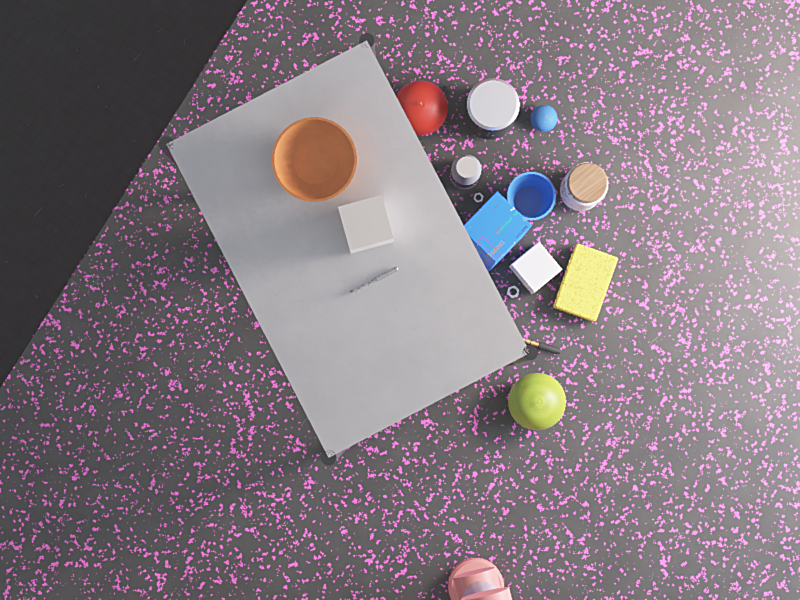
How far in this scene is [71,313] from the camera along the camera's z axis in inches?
112.52

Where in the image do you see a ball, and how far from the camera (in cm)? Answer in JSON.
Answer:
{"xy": [543, 118], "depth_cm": 283.3}

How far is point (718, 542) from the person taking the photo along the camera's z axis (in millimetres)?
2843

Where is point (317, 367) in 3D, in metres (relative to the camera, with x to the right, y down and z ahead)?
(-0.095, 0.077, 2.253)

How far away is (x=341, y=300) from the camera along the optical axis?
7.403 ft

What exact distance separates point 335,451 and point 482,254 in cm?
55.5

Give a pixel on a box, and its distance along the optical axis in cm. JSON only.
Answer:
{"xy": [496, 229], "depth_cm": 265.7}

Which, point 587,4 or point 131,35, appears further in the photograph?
point 131,35

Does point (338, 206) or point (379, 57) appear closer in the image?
point (338, 206)

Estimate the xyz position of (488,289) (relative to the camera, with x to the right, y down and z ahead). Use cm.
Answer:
(10.2, -1.2, 225.7)

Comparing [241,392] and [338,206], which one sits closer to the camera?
[338,206]

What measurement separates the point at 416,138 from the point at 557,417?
26.32 inches

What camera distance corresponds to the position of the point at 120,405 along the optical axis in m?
2.852

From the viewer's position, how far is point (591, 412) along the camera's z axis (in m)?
2.852

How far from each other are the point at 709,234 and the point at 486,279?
0.705 m

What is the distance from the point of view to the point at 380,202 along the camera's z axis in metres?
2.211

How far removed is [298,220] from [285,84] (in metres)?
0.158

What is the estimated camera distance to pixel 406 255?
2.259 meters

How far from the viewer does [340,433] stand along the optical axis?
7.379 feet
